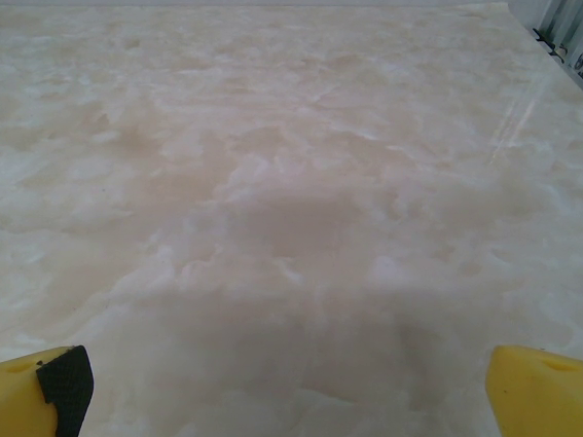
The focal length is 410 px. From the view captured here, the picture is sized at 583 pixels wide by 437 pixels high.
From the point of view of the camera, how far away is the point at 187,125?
10.92 inches

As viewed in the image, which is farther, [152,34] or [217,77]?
[152,34]

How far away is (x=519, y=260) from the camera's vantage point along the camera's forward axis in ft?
0.688

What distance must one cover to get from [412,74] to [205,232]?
0.729 ft

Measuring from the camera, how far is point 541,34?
429 millimetres

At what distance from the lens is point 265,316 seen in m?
0.186

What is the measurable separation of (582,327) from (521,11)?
376 mm

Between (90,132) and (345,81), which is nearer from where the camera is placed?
(90,132)

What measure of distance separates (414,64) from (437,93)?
0.144 ft

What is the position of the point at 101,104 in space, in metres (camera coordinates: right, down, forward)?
(-0.139, -0.084, 0.292)

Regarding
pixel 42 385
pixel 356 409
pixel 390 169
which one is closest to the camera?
pixel 42 385

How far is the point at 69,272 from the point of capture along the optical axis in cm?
19.9

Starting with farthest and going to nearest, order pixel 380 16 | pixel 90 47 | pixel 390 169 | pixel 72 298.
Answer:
pixel 380 16 → pixel 90 47 → pixel 390 169 → pixel 72 298

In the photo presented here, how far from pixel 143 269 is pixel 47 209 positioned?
7.5 cm

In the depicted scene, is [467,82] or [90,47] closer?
[467,82]

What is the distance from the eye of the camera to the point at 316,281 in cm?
19.9

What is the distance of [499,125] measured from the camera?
0.285 metres

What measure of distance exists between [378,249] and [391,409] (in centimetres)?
7.9

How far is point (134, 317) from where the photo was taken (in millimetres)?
184

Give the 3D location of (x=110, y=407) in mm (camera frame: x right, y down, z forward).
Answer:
(-72, 75, 159)

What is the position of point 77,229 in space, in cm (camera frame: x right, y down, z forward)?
(-11.5, 0.6, 21.6)

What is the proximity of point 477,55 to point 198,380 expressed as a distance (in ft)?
1.139

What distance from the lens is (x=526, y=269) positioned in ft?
0.676
